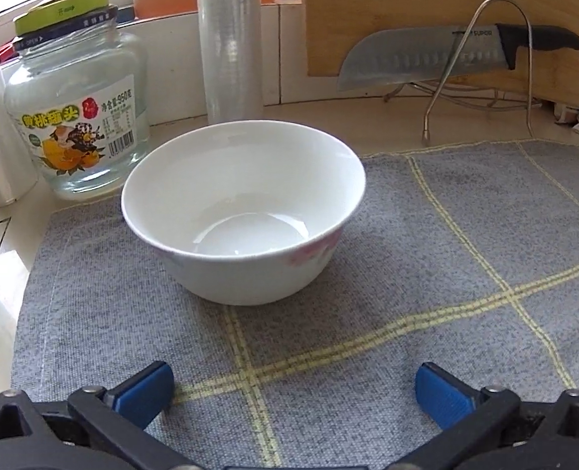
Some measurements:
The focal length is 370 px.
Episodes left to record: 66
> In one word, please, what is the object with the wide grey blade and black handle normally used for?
Cutting
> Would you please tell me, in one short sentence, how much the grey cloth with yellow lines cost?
I'm sorry, but I can't tell its price from the photo.
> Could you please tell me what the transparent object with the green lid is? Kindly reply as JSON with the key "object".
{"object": "jar"}
> What's the straight distance from the cutting board @ (x=444, y=8) over to the grey checked mat @ (x=474, y=262)?
Looks like 227 mm.
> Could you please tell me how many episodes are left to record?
66 episodes
